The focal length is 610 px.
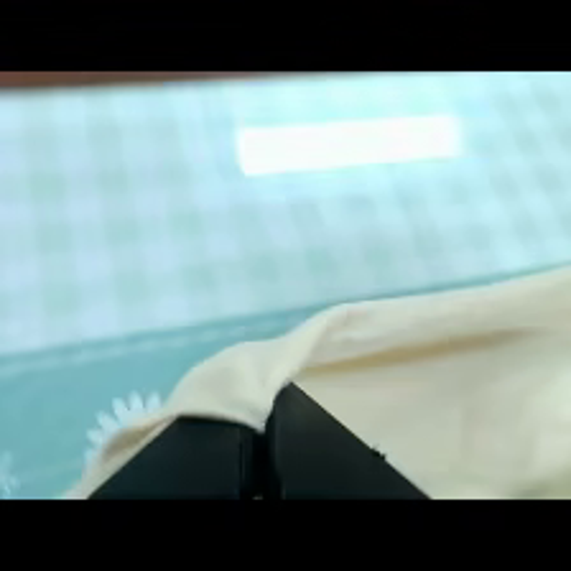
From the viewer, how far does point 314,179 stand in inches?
32.41

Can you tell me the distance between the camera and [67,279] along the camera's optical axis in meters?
0.686

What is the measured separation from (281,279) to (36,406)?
308mm

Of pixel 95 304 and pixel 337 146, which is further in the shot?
pixel 337 146

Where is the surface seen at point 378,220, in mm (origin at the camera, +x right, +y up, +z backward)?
(148, 99, -809)

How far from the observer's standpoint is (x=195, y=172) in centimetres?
79.3

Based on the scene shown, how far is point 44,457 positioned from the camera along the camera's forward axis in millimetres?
595

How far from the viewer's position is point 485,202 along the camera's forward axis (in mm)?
859

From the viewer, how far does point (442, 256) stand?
0.802 meters

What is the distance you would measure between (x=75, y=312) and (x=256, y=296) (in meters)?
0.205

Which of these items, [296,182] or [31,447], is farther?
[296,182]

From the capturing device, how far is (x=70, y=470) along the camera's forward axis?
23.41 inches

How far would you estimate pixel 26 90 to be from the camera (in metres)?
0.804

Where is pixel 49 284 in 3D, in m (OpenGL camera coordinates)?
(-0.240, 0.012, -0.680)

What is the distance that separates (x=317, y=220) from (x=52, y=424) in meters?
0.402

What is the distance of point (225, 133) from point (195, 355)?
0.330m

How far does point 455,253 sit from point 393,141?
0.195 metres

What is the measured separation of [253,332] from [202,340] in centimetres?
6.0

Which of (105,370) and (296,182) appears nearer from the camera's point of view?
(105,370)

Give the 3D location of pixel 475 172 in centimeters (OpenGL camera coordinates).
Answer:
(30.2, 17.8, -88.3)

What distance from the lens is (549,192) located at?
89.0 cm
